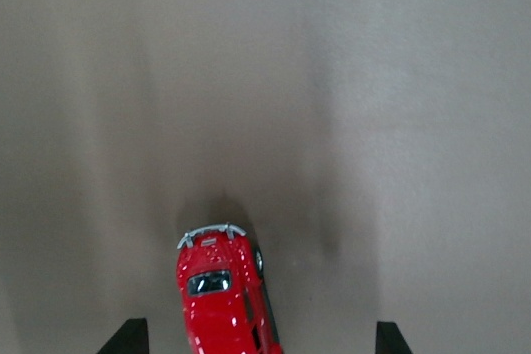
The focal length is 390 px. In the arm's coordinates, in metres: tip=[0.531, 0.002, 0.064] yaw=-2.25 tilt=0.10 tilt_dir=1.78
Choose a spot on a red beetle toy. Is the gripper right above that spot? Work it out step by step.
Red beetle toy: at (229, 324)
Spot straight below the gripper: (279, 270)
Offset right in the image ≈ -0.021 m
Offset up in the image ≈ -0.015 m
Image right, in the arm's axes = (cos(yaw), sin(yaw)) = (cos(-2.25), sin(-2.25)) = (-0.628, -0.778)
Image up, in the arm's axes = (-sin(yaw), cos(yaw)) = (0.778, -0.628)
Move = offset right × image right + offset up × image up = -0.021 × (-0.628, -0.778) + (-0.015) × (0.778, -0.628) = (0.002, 0.026) m
Target = tip + move = (0.531, 0.002) + (0.002, 0.026) = (0.533, 0.028) m
Length of the move = √(0.002² + 0.026²) = 0.026 m
Lined up (within 0.02 m)? 0.026 ≥ 0.02, so no
